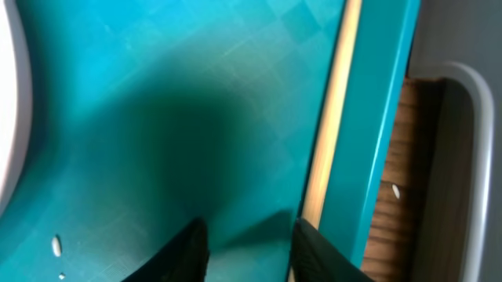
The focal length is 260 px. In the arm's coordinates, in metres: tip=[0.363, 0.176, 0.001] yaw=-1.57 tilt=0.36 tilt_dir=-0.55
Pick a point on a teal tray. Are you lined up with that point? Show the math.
Teal tray: at (180, 82)
Where the gripper would land: (244, 223)
Gap right in the image ≈ -0.023 m
Gap up in the image ≈ 0.056 m
Image right, in the arm's axes = (cos(yaw), sin(yaw)) = (cos(-1.57), sin(-1.57)) = (0.001, -1.000)
Image up, in the arm's axes = (-sin(yaw), cos(yaw)) = (1.000, 0.001)
Move = gap right × image right + gap up × image up = -0.023 × (0.001, -1.000) + 0.056 × (1.000, 0.001) = (0.056, 0.023) m
New position = tip + move = (0.363, 0.176) + (0.056, 0.023) = (0.419, 0.199) m
Distance to move = √(0.056² + 0.023²) = 0.061 m
Lined up (within 0.02 m)? 0.061 ≥ 0.02, so no
